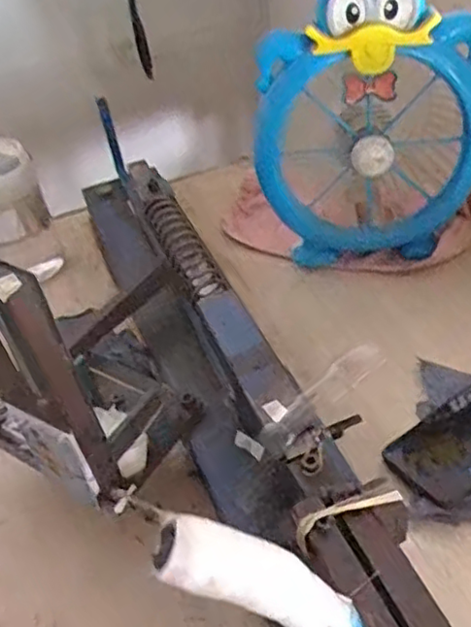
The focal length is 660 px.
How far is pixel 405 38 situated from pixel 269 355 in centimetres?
32.3

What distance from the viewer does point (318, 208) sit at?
0.740 m

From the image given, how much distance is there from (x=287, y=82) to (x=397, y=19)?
111mm

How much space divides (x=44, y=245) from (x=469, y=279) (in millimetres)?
520

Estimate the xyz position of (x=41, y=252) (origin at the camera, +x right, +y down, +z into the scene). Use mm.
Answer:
(-253, -79, 861)

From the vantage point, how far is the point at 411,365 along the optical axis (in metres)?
0.602

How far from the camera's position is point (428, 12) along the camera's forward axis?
0.558 metres

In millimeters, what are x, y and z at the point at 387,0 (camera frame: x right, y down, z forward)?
(129, -266, 549)

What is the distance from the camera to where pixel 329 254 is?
733mm

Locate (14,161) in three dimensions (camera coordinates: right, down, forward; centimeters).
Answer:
(-23.6, -16.2, 70.4)

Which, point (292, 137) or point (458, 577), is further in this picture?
point (292, 137)

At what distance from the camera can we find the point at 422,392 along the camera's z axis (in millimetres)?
576

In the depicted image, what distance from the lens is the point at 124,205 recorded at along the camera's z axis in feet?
2.663

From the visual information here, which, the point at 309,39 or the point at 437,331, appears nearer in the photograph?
the point at 309,39

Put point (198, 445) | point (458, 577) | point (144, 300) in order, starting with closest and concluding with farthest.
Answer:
1. point (458, 577)
2. point (198, 445)
3. point (144, 300)

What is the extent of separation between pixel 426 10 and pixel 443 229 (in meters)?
0.229

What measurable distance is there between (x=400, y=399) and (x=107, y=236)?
1.354 ft

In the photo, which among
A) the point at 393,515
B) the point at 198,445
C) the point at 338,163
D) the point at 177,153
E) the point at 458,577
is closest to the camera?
the point at 393,515

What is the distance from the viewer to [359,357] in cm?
37.2

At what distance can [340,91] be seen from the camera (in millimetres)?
626

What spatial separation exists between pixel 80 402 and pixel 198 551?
19.3 centimetres

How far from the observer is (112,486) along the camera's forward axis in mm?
462

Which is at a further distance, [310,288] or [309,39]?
[310,288]
